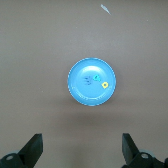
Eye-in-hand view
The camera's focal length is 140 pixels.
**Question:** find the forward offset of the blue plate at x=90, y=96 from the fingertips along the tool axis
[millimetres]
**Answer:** 411 mm.

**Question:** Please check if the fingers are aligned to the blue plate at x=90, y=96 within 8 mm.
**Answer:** No.

